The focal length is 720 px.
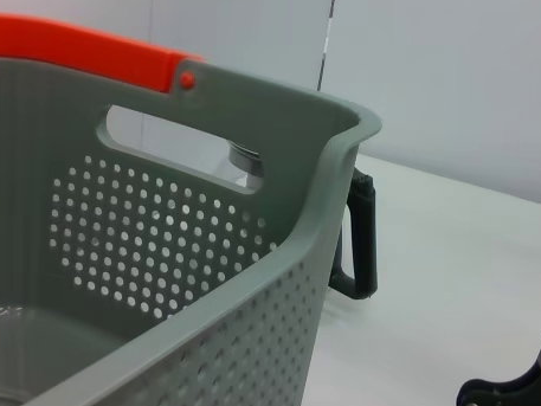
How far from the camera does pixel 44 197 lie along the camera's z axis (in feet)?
1.461

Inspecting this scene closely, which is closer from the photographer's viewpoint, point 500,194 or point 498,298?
point 498,298

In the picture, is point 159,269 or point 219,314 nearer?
point 219,314

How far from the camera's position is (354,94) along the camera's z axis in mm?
917

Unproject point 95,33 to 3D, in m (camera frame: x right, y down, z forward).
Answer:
(-0.099, -0.096, 0.408)

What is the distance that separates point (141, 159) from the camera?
0.415 metres

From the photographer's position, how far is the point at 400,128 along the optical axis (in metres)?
0.906

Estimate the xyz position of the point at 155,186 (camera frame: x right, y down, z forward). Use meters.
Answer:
(-0.066, -0.010, 0.414)

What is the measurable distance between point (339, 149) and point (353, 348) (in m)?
0.253

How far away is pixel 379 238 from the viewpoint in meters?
0.673

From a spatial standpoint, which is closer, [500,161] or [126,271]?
[126,271]

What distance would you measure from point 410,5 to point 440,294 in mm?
412

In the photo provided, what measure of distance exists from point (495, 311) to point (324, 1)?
459 mm

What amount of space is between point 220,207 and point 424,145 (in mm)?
555

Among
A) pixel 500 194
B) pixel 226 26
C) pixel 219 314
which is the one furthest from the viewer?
pixel 500 194

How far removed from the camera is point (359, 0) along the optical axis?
878 mm

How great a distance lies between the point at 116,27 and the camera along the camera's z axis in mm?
547

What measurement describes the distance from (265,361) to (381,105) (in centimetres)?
66.4

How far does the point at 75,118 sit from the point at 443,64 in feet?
1.818

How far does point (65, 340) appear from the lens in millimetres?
454

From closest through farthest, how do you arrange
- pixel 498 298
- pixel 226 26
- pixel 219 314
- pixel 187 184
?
1. pixel 219 314
2. pixel 187 184
3. pixel 498 298
4. pixel 226 26

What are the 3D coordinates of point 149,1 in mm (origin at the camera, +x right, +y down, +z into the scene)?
(-96, -160, 573)

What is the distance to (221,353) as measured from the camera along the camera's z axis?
0.246m
